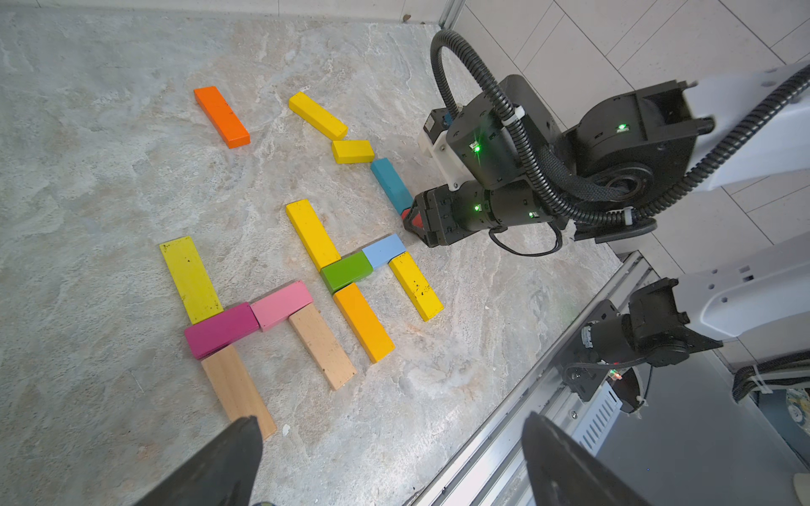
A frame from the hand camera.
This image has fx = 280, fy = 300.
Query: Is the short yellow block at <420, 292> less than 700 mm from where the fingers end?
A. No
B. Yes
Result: B.
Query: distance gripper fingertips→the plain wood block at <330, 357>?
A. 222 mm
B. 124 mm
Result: A.
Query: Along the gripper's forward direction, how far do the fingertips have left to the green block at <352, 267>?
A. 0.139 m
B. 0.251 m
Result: B.
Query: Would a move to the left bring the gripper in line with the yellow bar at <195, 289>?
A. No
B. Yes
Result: B.
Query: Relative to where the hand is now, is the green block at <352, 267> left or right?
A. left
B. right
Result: A.
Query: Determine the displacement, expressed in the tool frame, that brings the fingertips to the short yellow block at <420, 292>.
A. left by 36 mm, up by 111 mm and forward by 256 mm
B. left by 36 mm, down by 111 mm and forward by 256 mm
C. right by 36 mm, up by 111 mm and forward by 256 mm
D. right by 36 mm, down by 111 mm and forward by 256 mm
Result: D.
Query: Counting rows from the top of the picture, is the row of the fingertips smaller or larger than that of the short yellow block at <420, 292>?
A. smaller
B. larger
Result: B.
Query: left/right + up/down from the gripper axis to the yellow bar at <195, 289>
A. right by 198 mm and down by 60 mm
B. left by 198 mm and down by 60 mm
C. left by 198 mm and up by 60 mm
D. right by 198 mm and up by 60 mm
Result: B.
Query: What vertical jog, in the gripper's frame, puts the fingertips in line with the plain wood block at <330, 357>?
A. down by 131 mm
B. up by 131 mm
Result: A.
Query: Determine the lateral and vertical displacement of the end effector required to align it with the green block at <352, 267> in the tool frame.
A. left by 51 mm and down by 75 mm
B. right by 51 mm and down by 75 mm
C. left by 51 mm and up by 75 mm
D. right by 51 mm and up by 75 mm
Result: A.
